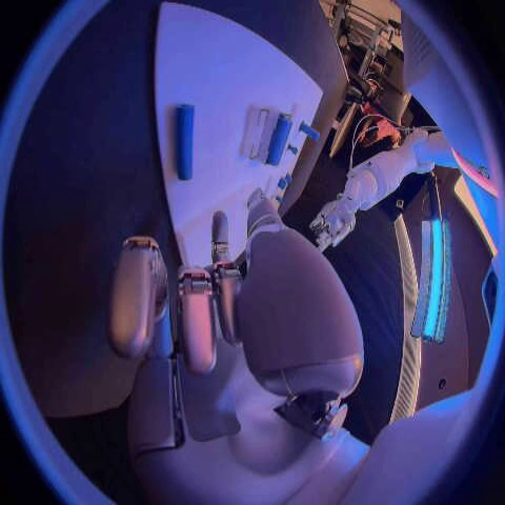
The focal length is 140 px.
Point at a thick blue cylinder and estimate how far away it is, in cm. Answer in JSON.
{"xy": [184, 115], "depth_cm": 7.9}
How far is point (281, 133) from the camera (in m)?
0.169
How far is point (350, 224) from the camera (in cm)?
36.0
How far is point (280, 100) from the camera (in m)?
0.160
